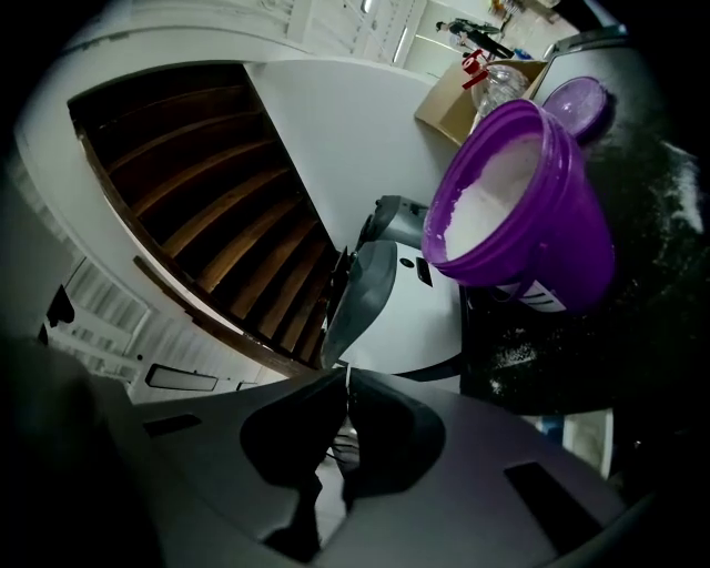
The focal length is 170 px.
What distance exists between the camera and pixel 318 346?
5.524 feet

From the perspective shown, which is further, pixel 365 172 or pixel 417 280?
pixel 365 172

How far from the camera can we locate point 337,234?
1750 millimetres

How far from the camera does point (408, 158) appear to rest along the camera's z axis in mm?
1013

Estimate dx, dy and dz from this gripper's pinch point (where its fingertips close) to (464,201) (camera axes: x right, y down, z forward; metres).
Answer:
(0.149, -0.161, 0.066)

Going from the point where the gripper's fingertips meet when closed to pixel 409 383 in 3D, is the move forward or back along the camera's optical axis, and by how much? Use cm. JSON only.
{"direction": "back", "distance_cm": 2.9}

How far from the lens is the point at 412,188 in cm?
117.5

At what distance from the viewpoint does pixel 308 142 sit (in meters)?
1.070

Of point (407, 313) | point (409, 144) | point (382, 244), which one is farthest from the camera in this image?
point (409, 144)

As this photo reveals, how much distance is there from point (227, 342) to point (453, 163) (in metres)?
1.744

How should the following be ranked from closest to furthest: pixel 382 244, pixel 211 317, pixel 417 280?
pixel 417 280
pixel 382 244
pixel 211 317

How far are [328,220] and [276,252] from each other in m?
0.661

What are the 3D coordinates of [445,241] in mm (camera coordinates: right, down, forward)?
(114, -55, 182)

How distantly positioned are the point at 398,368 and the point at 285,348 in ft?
3.519

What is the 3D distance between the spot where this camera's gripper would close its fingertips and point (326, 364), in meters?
0.559

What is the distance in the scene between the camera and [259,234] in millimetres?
1045

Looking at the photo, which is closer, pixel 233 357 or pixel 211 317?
pixel 211 317

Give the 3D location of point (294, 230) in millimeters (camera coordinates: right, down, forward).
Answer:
(-510, -518, 1430)

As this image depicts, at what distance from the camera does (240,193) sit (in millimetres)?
899

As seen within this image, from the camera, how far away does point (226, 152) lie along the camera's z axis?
77.3 cm

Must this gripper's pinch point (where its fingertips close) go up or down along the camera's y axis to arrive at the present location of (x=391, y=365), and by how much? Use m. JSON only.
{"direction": "down", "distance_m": 0.187}

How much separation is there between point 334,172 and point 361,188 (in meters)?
0.260

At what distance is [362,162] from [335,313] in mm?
1204

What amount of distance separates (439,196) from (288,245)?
1.328 meters

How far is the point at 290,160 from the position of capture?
1.186 m

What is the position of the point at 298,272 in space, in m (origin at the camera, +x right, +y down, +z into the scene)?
(-0.472, -0.137, 1.480)
